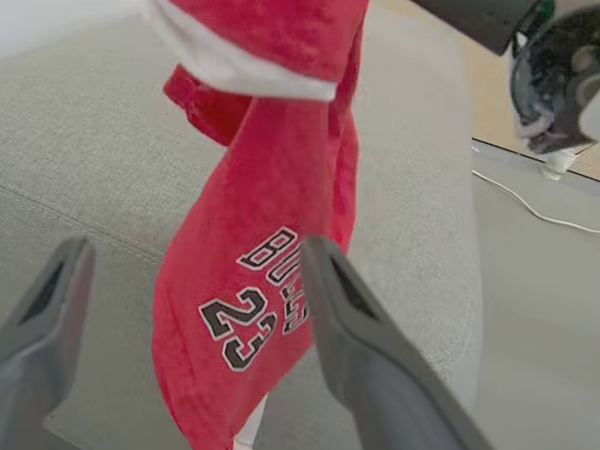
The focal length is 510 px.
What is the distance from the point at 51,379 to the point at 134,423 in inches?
13.91

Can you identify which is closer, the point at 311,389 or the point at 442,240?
the point at 311,389

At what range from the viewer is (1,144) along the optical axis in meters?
0.380

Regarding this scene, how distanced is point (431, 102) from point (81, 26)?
574 millimetres

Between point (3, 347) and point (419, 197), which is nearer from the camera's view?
point (3, 347)

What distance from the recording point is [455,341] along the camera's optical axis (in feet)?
1.265

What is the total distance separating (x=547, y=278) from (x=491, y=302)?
198mm

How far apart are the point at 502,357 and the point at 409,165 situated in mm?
543

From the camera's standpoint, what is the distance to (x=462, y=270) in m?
0.443

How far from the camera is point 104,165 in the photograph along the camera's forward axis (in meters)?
0.391

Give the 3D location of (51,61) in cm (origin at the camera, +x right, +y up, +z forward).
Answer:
(-25.6, 17.3, 49.1)

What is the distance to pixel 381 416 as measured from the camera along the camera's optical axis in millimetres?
77

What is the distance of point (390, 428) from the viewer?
2.92 inches

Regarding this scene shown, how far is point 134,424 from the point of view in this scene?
0.392 m

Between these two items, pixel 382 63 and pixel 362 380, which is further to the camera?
pixel 382 63

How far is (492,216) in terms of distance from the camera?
53.18 inches

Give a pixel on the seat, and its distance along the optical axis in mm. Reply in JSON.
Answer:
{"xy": [17, 127], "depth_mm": 395}

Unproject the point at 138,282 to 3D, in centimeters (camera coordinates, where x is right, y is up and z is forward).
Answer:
(-11.3, -4.1, 35.0)
